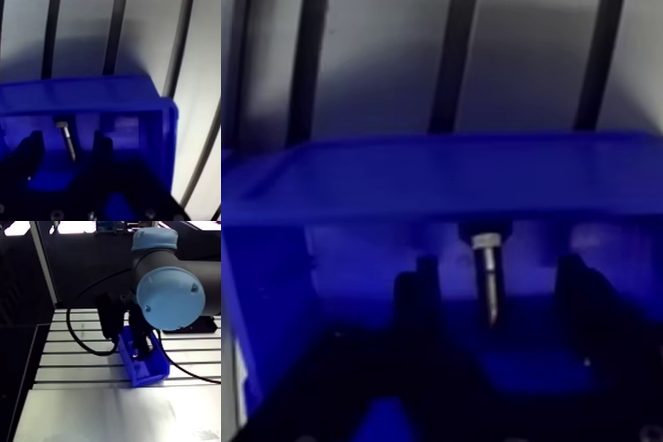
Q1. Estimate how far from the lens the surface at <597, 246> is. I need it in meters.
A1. ~0.193 m

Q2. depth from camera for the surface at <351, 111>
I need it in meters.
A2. ~0.177 m

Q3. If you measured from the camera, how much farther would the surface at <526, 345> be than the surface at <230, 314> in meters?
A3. ~0.034 m

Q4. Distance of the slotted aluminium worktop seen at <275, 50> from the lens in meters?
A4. ~0.168 m

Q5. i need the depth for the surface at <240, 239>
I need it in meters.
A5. ~0.163 m

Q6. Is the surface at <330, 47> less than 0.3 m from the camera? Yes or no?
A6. Yes

